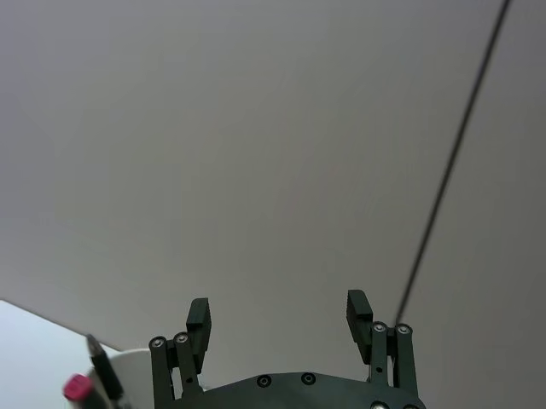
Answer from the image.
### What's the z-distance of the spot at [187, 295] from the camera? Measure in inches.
14.3

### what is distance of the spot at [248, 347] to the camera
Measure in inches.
14.0

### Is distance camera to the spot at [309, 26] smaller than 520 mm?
Yes.

